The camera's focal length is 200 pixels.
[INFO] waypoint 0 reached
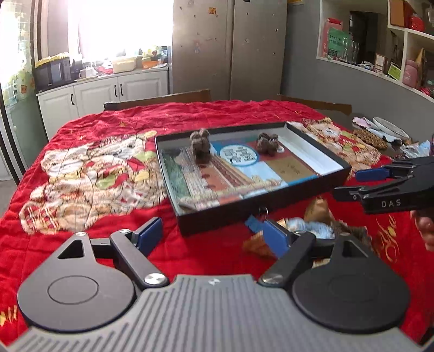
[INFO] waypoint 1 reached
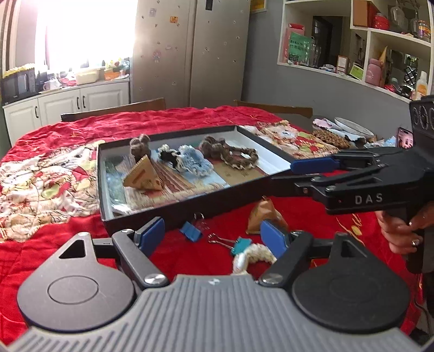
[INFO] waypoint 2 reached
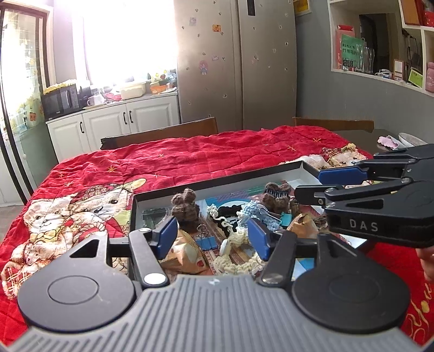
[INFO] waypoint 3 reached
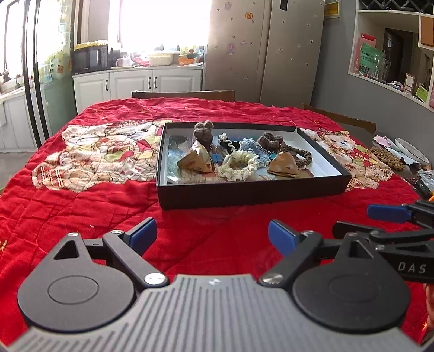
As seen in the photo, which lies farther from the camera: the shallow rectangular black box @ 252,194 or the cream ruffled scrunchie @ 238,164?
The cream ruffled scrunchie is further away.
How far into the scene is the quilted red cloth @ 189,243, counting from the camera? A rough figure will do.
It's about 220 millimeters away.
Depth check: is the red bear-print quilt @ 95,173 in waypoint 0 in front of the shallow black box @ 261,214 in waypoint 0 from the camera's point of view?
no
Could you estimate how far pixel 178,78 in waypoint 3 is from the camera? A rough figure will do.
Approximately 1687 millimeters.
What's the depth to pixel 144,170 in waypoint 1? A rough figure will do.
About 266 millimeters from the camera.
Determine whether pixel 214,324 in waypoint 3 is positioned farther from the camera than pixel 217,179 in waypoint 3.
no
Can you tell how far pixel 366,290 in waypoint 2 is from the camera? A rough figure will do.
It's about 43 millimeters away.
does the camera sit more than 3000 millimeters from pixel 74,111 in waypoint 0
no
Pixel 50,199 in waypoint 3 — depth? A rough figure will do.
The depth is 240 millimeters.
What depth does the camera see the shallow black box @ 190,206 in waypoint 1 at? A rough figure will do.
About 229 millimeters.
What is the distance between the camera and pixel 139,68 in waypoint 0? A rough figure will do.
It's roughly 1629 millimeters from the lens.
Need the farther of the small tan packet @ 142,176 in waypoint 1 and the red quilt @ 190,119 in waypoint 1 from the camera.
The more distant is the red quilt.
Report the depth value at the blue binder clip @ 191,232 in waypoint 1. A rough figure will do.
Depth: 229 millimeters.
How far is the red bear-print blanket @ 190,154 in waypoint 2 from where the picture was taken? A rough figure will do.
It's about 495 millimeters away.
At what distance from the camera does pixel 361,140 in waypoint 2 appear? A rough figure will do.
It's roughly 601 millimeters from the lens.
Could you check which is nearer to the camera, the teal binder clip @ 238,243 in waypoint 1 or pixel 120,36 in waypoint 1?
The teal binder clip @ 238,243 in waypoint 1 sits closer.
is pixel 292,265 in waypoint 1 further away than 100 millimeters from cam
no
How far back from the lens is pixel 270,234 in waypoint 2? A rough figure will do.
It's roughly 103 millimeters from the lens.
